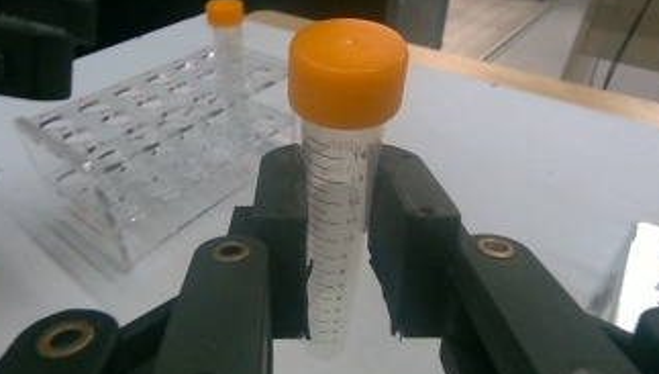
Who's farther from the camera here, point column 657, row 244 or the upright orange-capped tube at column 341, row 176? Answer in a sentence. Point column 657, row 244 is more distant.
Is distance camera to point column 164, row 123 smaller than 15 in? Yes
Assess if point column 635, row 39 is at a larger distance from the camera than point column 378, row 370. Yes
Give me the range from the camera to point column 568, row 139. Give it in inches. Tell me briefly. About 14.6 in from the camera.
